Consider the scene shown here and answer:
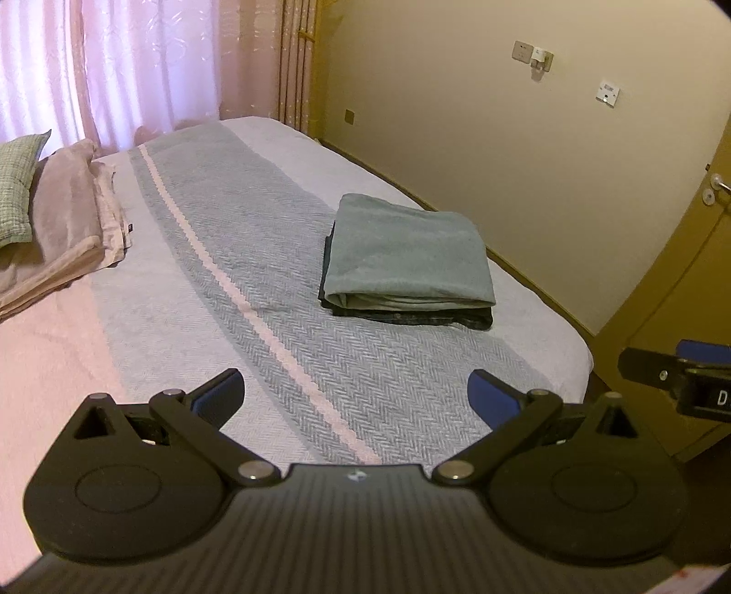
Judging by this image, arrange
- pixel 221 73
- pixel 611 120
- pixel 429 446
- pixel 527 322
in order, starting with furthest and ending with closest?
1. pixel 221 73
2. pixel 611 120
3. pixel 527 322
4. pixel 429 446

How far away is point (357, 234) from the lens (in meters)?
0.61

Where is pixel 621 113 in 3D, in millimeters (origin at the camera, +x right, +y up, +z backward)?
(1001, 724, -875)

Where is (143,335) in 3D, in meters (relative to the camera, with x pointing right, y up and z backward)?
(-0.408, -0.067, -0.532)

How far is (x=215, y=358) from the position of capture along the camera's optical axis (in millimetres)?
518

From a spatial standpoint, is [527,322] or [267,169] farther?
[267,169]

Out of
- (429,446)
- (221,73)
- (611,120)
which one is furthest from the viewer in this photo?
(221,73)

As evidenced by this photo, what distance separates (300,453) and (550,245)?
145.3 cm

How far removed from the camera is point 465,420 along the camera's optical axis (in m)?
0.48

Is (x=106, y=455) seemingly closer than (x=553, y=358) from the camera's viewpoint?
Yes

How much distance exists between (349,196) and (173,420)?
678mm

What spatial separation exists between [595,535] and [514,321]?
660 mm

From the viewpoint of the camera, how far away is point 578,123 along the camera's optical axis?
1.05 meters

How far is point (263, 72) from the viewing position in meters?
1.68

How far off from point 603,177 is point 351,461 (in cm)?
137.7

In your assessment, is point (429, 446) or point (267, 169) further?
point (267, 169)

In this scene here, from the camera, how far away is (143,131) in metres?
1.42

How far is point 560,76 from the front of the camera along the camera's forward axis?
1.01 metres

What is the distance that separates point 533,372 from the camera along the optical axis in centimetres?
55.8

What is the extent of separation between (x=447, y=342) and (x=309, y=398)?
257mm

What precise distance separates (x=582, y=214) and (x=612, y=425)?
1.48 meters

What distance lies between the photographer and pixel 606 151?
1.00 metres

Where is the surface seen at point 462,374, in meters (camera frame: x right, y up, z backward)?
(0.165, -0.125, -0.542)
